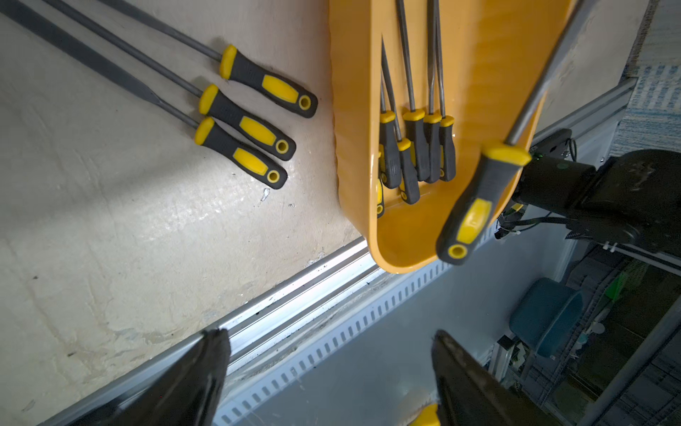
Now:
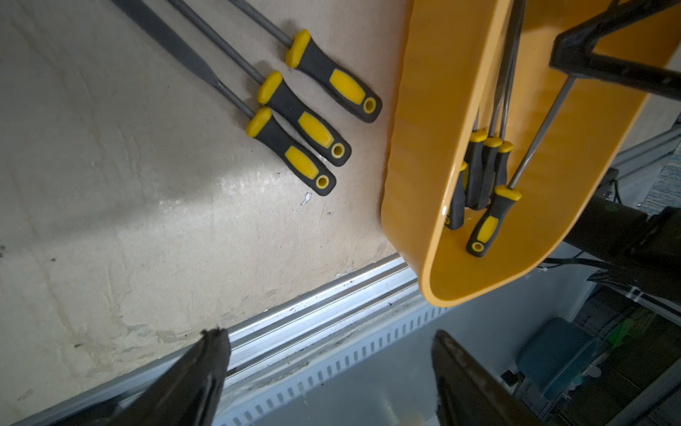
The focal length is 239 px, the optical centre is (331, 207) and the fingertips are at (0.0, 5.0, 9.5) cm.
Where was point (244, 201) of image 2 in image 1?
[205, 203]
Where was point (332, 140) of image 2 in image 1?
[275, 138]
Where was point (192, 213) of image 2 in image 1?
[158, 220]
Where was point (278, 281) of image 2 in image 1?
[252, 274]
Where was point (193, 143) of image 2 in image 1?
[148, 157]
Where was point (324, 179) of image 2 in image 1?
[274, 174]
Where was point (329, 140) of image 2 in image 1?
[272, 138]
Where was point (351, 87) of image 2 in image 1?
[284, 89]
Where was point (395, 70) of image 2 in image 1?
[327, 67]
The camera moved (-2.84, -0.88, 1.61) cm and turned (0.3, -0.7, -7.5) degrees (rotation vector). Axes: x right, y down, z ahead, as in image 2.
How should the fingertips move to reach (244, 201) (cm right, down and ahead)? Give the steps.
Same point in image 1: (205, 203)
Lens distortion: small
Without the rotation = (205, 203) rotated by (-0.3, 0.7, 7.5) degrees = (210, 188)
Parallax in x = 210 - 244 = -34 px
Pixels from centre = 210 - 331 = -121 px
Depth = (focal length * move right - pixels from centre * move ahead) / parallax = (239 * (-2.84) - (-121) * 1.61) / (-34) = (-678.76 - (-194.81)) / (-34) = -483.95 / (-34) = 14.2 cm
Right of the camera = (x - centre x) * depth / focal length = (244 - 331) * 14.2 / 239 = -5.2 cm
Down from the camera = (y - centre y) * depth / focal length = (201 - 207) * 14.2 / 239 = -0.4 cm
Offset = (right, down, depth) - fingertips = (-5.2, -0.4, 14.2) - (0.0, 5.0, 9.5) = (-5.2, -5.4, 4.7) cm
Would closing now pinch that exact spot? no
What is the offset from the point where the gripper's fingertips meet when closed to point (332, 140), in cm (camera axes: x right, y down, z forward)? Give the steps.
Same point in image 1: (275, 138)
Lens distortion: small
Without the rotation = (275, 138) rotated by (-0.3, 0.7, 7.5) degrees = (288, 133)
Parallax in x = 288 - 332 = -44 px
Pixels from centre = 288 - 331 = -43 px
Depth = (focal length * move right - pixels from centre * move ahead) / parallax = (239 * (-2.84) - (-43) * 1.61) / (-44) = (-678.76 - (-69.23)) / (-44) = -609.53 / (-44) = 13.9 cm
Right of the camera: about 0.1 cm
Down from the camera: about -3.7 cm
Offset = (right, down, depth) - fingertips = (0.1, -3.7, 13.9) - (0.0, 5.0, 9.5) = (0.1, -8.7, 4.4) cm
Would closing now pinch that exact spot? no
